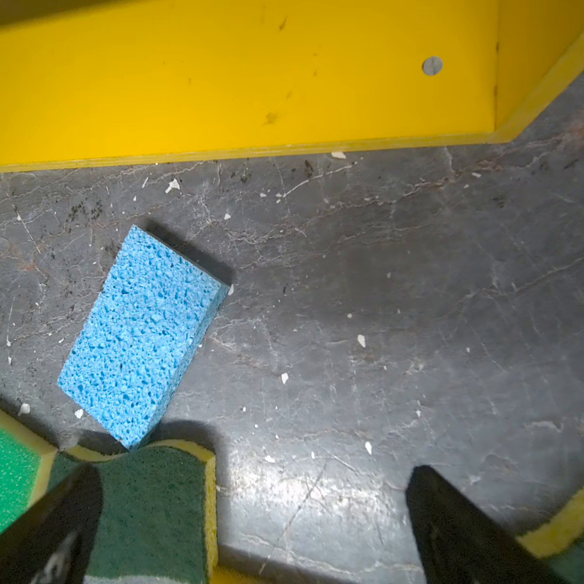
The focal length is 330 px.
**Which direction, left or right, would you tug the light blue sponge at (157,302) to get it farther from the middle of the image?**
left

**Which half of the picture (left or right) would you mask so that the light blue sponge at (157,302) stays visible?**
right

